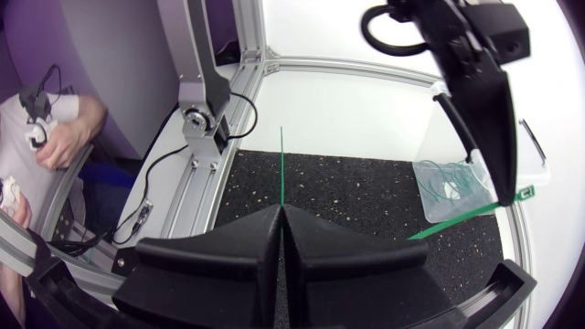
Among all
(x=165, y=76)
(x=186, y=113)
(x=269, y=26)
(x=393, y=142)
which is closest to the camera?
(x=186, y=113)

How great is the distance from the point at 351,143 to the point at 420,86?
16.71 inches

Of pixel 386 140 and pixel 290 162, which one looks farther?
pixel 386 140

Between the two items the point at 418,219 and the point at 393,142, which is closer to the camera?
the point at 418,219

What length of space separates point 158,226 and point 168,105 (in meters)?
1.594

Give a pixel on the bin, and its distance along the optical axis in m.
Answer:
(439,196), 0.261 m

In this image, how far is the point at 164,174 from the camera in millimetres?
391

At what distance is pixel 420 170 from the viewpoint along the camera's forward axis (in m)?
0.329

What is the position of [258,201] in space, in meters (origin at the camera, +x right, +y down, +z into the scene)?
(-0.043, 0.079, 0.337)

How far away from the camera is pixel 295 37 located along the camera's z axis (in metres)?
0.577

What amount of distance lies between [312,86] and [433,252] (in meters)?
0.503

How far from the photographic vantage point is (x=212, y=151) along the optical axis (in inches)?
13.52

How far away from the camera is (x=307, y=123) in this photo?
460 mm

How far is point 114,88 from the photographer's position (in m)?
0.970

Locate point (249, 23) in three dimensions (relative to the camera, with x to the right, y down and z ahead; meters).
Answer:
(-0.097, -0.377, 0.508)

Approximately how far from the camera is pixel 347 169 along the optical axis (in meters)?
0.369

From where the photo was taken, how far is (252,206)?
33.1cm
